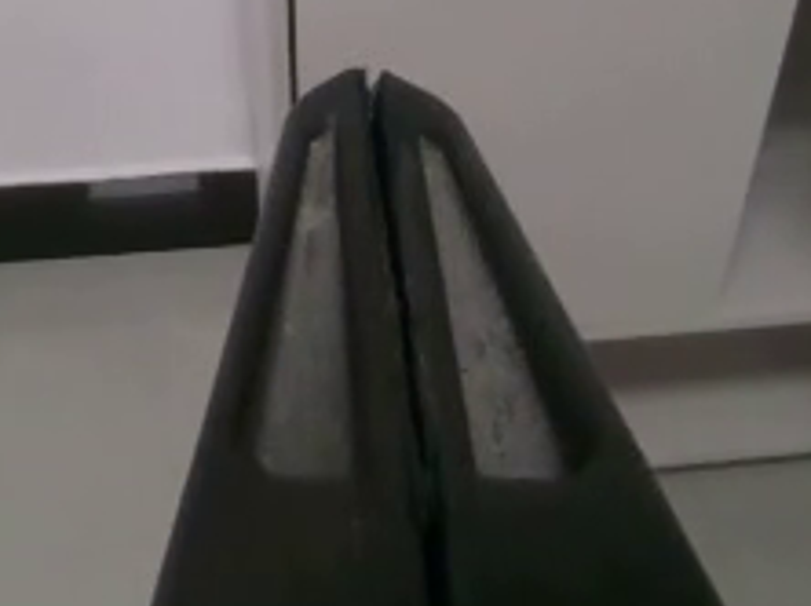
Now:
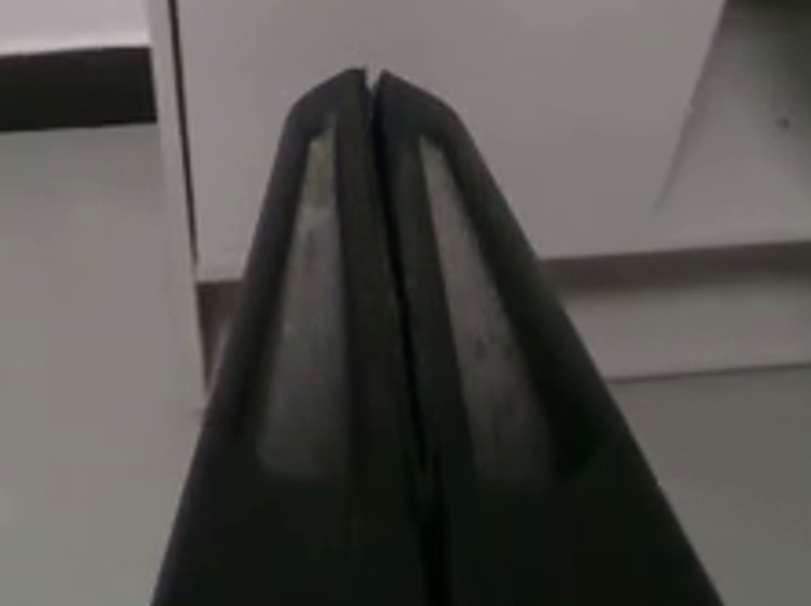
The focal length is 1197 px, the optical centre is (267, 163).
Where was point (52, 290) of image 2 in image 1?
[151, 394]
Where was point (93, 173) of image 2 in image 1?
[183, 288]
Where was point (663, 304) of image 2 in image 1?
[728, 395]
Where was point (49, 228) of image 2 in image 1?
[145, 338]
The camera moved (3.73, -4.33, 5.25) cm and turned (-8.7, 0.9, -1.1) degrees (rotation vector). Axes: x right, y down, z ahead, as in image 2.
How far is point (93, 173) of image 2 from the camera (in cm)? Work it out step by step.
In image 1: (183, 288)
Lens distortion: small
Corrected for the turn = (183, 288) rotated by (8.7, -0.9, 1.1) degrees = (164, 104)
Shift in x = 164 − 93 = 71 px
Pixels from centre = 164 − 267 = -103 px
Depth = (focal length × move right − pixels from centre × move ahead) / shift = (1197 × 3.73 − (-103) × 5.25) / 71 = (4464.81 − (-540.75)) / 71 = 5005.56 / 71 = 70.5 cm
